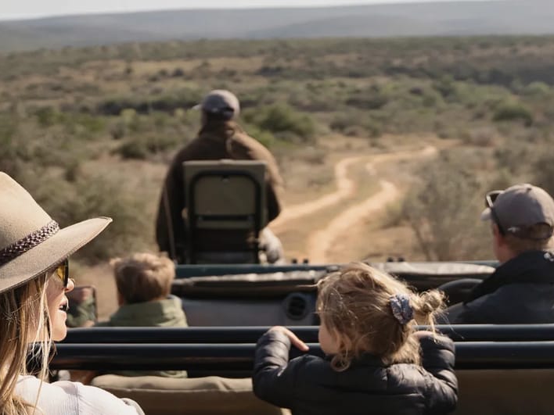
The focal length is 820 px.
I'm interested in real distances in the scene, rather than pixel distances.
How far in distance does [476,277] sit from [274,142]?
18361 mm

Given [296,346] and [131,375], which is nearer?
[296,346]

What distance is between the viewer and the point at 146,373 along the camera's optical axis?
10.1 feet

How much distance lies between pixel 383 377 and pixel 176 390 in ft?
1.85

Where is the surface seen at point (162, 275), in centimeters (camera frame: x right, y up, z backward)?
(-48, -29, -346)

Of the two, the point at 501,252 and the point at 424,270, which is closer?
the point at 501,252

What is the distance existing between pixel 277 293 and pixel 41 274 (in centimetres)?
223

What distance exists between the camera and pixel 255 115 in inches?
1114

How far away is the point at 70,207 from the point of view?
428 inches

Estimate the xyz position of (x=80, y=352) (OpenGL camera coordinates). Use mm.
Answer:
(-537, -395, -2249)

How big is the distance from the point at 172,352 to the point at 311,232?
9.99m

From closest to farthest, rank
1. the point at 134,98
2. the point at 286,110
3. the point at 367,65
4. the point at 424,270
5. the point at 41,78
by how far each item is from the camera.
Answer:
the point at 424,270, the point at 286,110, the point at 134,98, the point at 41,78, the point at 367,65

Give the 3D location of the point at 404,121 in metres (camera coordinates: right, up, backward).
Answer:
(4.88, 3.30, -31.40)

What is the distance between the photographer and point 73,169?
47.4ft

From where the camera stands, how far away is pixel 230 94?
5.94 meters

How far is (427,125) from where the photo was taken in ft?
99.6

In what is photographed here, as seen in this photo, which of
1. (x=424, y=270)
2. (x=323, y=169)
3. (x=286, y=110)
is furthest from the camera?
(x=286, y=110)

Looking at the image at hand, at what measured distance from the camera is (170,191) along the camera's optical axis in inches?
235

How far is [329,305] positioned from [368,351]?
0.16 meters

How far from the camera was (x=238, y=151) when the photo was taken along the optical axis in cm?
618

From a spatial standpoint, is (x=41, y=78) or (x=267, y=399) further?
(x=41, y=78)

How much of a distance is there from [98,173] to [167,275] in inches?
356

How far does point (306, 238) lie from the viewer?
11.8 m
